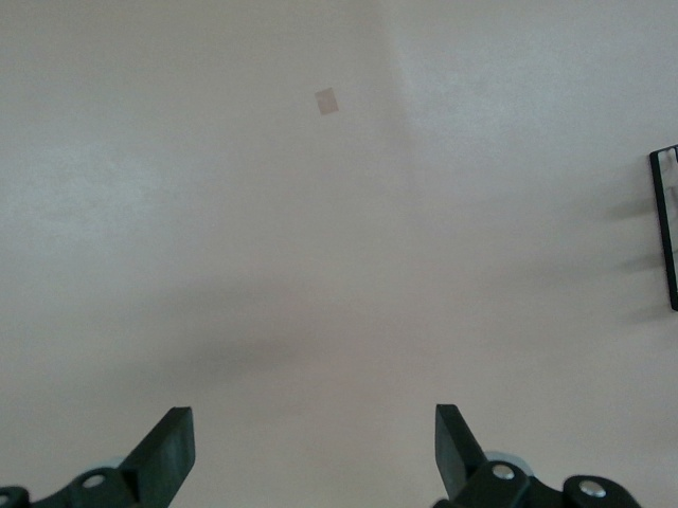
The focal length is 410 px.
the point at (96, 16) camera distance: 19.9 in.
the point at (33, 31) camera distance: 20.0 in.
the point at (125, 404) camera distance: 23.4 in.
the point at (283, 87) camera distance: 20.4 in.
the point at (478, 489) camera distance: 3.9 in.
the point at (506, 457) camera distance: 23.9 in.
